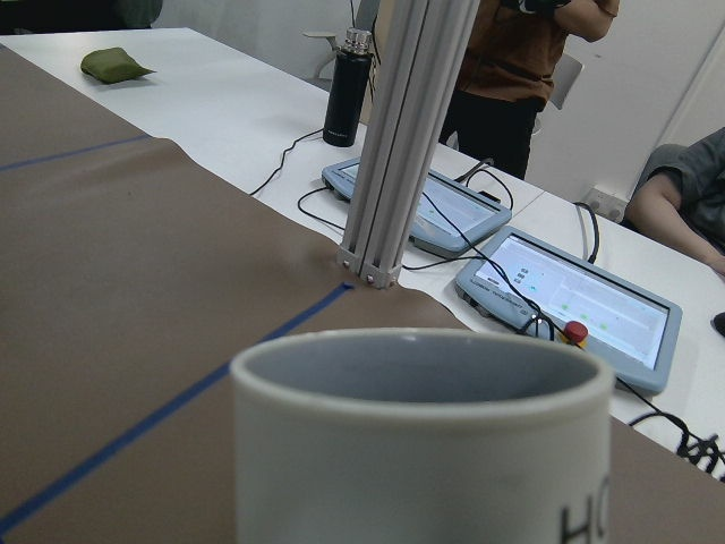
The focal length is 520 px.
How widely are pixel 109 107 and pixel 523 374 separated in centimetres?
109.8

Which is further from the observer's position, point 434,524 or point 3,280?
point 3,280

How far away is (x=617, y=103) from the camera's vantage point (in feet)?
6.876

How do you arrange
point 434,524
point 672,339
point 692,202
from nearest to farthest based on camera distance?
point 434,524, point 672,339, point 692,202

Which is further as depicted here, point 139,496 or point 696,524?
point 696,524

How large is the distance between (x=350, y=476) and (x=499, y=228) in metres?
0.859

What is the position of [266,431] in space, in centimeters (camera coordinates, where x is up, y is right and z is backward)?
(-3.2, -1.9, -10.3)

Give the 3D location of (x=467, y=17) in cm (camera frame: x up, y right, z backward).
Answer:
(19.9, 8.1, -41.1)

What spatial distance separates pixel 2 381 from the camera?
38.3 centimetres

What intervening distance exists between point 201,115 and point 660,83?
1763 millimetres

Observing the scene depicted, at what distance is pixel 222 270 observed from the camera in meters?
0.537

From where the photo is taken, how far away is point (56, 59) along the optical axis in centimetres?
117.7

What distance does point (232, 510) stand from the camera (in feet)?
1.124

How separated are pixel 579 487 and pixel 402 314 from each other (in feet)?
1.421

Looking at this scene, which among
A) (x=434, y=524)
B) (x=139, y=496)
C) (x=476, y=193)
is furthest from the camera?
(x=476, y=193)

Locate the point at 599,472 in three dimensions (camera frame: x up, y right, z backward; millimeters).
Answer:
(-43, 51, -113)

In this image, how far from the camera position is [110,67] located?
3.672 feet

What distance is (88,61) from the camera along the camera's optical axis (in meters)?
1.131

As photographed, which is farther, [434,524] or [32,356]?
[32,356]

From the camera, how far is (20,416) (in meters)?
0.364

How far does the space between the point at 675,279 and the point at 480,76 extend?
75.4cm

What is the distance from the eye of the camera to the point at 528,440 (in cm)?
9.7

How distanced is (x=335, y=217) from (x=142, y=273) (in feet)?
1.358
